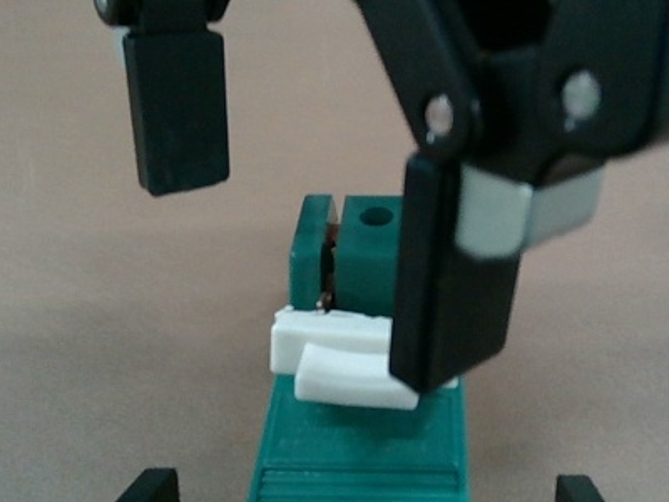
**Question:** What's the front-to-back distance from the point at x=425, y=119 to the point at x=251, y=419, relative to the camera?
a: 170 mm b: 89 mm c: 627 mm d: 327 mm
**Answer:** b

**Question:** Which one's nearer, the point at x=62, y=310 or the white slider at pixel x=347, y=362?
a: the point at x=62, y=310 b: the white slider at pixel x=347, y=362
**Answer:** b

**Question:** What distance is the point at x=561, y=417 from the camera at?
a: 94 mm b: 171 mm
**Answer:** b

